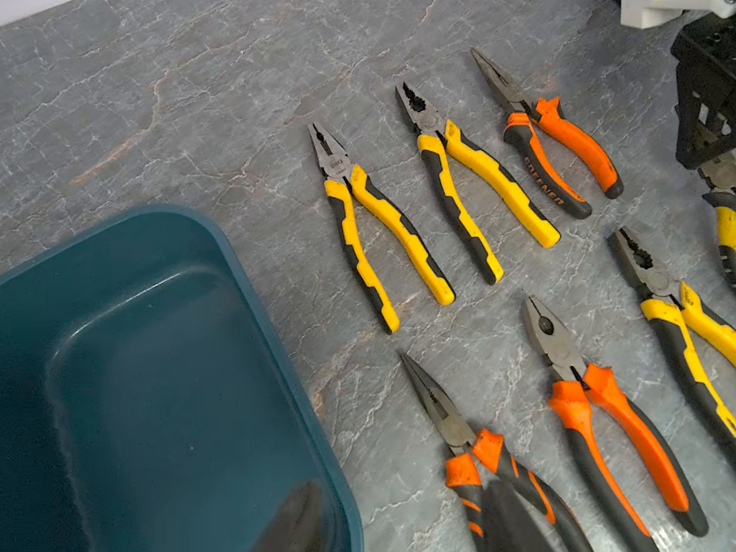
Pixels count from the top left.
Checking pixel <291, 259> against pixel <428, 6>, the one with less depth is pixel <291, 259>.
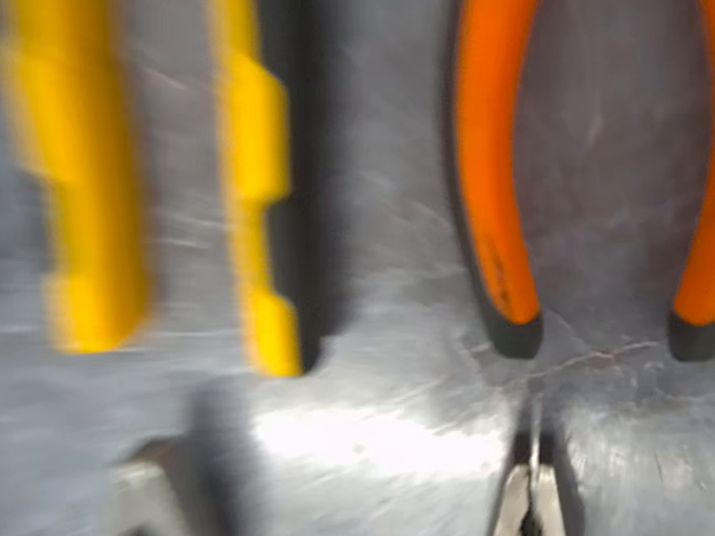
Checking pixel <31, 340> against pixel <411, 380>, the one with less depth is pixel <411, 380>.
